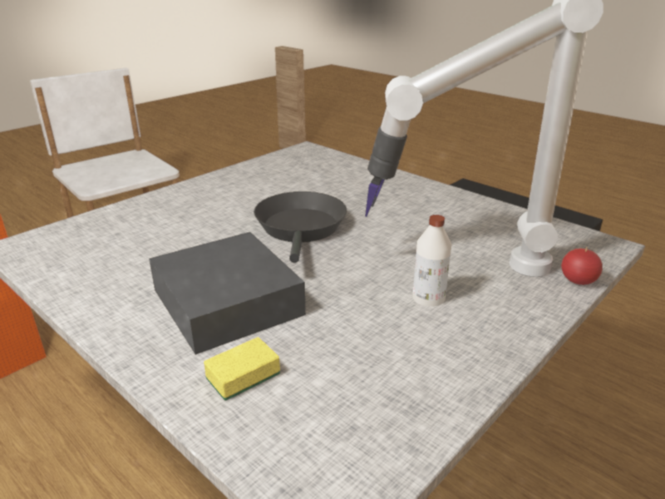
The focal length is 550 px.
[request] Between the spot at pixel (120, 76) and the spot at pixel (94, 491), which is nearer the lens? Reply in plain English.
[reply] Out of the spot at pixel (94, 491) and the spot at pixel (120, 76), closest to the camera is the spot at pixel (94, 491).
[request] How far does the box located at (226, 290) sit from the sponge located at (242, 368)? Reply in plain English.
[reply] Straight-line distance, the sponge located at (242, 368) to the box located at (226, 290): 17.8 centimetres.
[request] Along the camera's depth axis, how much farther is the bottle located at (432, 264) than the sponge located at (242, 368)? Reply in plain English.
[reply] The distance from the camera to the bottle located at (432, 264) exceeds that to the sponge located at (242, 368) by 17.2 centimetres.
